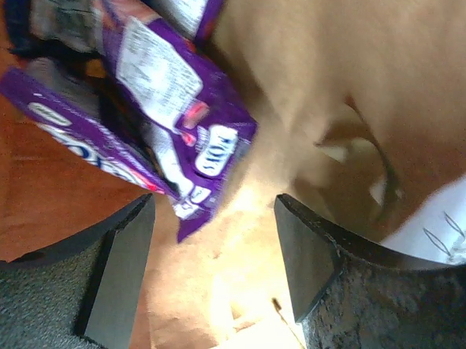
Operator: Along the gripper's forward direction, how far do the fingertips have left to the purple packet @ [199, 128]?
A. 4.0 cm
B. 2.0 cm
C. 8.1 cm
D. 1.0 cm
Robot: A.
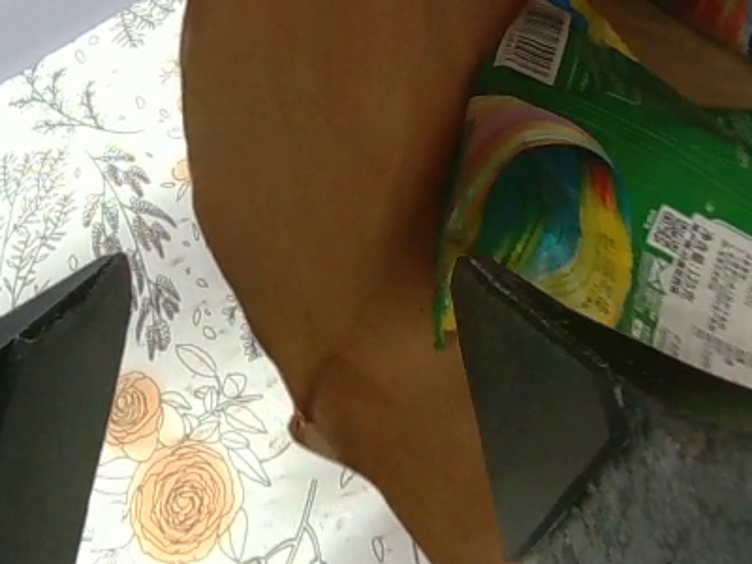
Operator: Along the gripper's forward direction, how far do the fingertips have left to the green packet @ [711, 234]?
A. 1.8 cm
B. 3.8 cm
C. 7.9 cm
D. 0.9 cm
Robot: B.
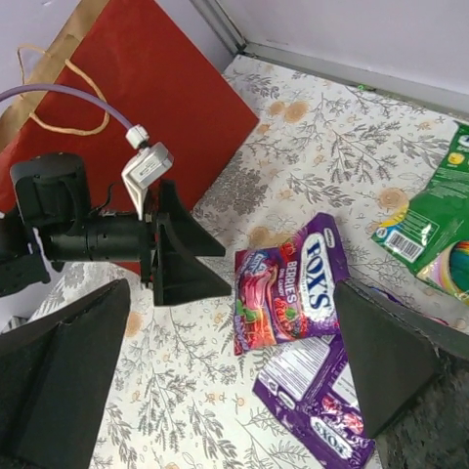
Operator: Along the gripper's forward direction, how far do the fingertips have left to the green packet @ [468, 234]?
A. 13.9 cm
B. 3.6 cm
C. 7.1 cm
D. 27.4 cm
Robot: A.
